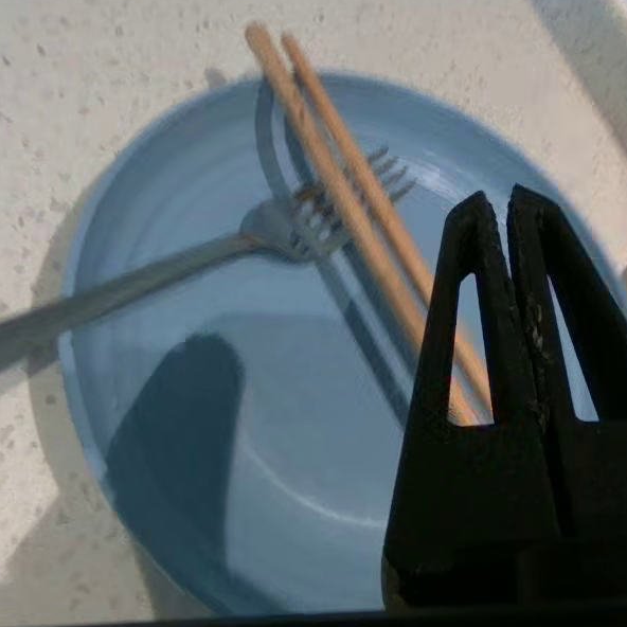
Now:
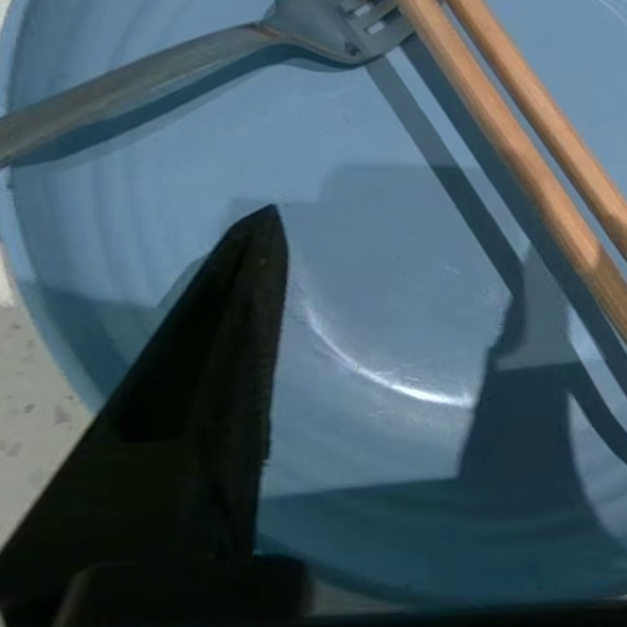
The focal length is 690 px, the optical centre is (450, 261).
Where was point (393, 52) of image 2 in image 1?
[335, 253]
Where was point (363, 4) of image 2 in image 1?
[316, 217]
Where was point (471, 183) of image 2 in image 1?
[385, 356]
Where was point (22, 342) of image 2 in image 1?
[38, 458]
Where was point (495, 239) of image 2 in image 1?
[399, 400]
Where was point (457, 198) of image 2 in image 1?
[373, 367]
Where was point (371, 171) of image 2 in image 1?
[311, 342]
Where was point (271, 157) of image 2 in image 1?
[239, 326]
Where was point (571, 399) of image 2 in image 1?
hidden
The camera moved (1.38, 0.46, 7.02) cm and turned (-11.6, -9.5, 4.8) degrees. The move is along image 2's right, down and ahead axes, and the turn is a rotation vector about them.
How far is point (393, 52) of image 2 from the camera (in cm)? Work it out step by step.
Match in image 1: (335, 253)
Lens distortion: small
Without the rotation = (335, 253) rotated by (11.6, 9.5, -4.8) degrees = (443, 117)
Shift in y = 117 - 52 = 65 px
Pixels from centre = 117 - 261 = -144 px
Depth = (focal length * move down - pixels from centre * move ahead) / shift = (690 * 0.46 - (-144) * 7.02) / 65 = (317.4 - (-1010.88)) / 65 = 1328.28 / 65 = 20.4 cm
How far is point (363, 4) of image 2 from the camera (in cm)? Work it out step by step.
Match in image 1: (316, 217)
Lens distortion: small
Without the rotation = (316, 217) rotated by (11.6, 9.5, -4.8) degrees = (421, 82)
Shift in y = 82 - 4 = 78 px
Pixels from centre = 82 - 261 = -179 px
Depth = (focal length * move down - pixels from centre * move ahead) / shift = (690 * 0.46 - (-179) * 7.02) / 78 = (317.4 - (-1256.58)) / 78 = 1573.98 / 78 = 20.2 cm
